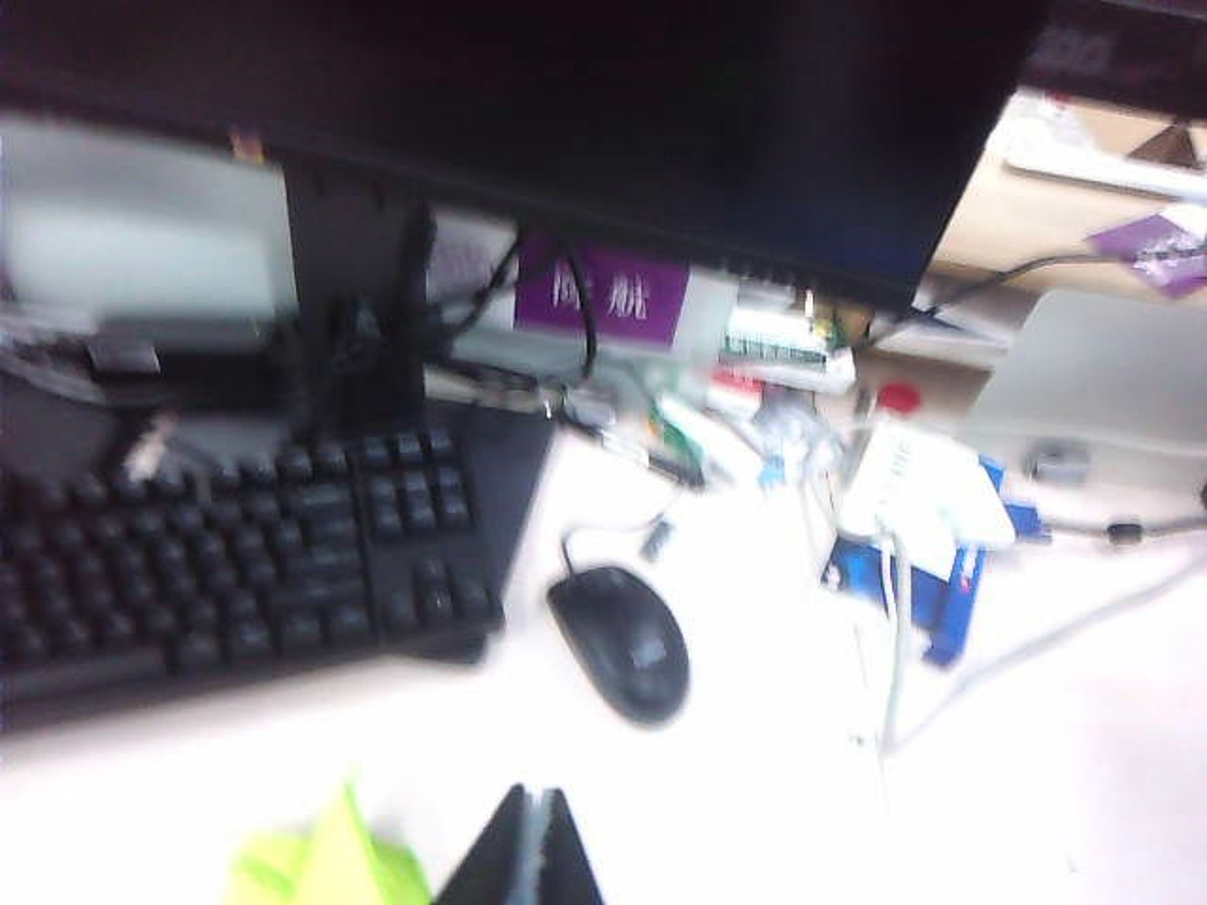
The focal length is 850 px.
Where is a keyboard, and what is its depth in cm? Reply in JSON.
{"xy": [227, 557], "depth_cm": 46.6}
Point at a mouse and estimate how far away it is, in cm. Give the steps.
Location: (623, 641)
Endpoints: (582, 570), (673, 715)
Span in the image = √((673 - 582)² + (715 - 570)²) = 171 px
Actual span ≈ 10.1 cm
Distance = focal length × actual span / span in the image = 850 × 10.1 / 171 = 50.2 cm
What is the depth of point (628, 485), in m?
0.607
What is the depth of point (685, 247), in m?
0.341
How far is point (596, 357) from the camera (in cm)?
60.4
